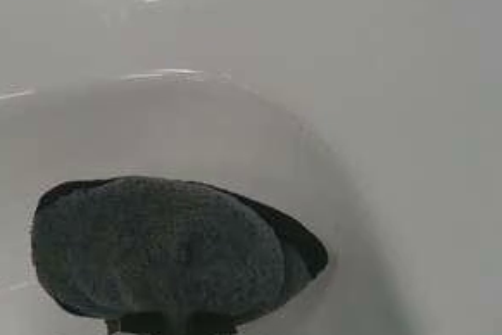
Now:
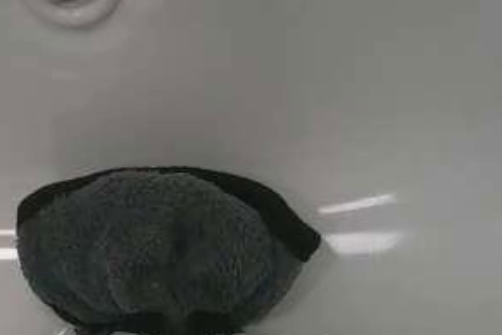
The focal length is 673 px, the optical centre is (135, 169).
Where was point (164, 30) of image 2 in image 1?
out of view
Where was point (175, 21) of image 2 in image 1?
out of view
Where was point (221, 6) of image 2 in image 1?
out of view
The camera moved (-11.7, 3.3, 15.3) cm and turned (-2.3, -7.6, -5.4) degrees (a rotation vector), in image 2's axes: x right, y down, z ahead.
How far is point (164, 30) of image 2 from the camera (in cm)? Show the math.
Match in image 1: out of view, so can't triangulate
Depth ≈ 18.5 cm
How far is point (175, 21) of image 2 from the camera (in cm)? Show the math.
Match in image 1: out of view, so can't triangulate
Depth ≈ 18.4 cm
